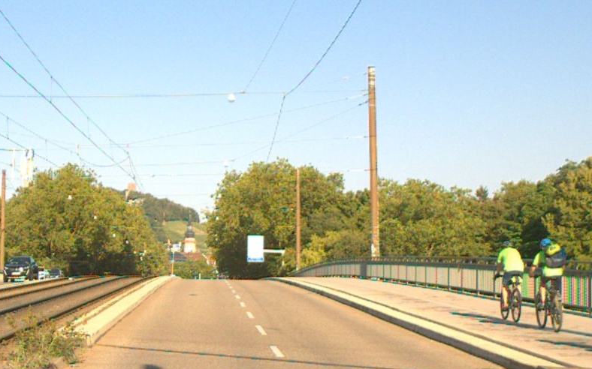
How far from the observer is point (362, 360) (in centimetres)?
1862

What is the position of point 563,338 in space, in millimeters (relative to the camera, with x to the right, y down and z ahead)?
(4570, 2519, 20936)

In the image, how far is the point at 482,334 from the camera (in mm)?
22222

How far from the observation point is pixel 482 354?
19966 millimetres

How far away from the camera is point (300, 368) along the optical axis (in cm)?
1732

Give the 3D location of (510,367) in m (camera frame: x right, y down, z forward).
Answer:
(3.17, 2.59, 18.09)

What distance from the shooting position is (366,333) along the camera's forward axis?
82.0ft

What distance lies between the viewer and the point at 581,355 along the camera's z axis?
17.6 m

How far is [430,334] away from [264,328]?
12.5ft

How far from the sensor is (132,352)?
1949 cm

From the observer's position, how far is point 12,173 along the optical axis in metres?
67.8

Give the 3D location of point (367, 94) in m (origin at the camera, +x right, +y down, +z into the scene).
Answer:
(4.01, -4.82, 69.06)

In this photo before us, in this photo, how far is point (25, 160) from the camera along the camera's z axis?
68117 mm
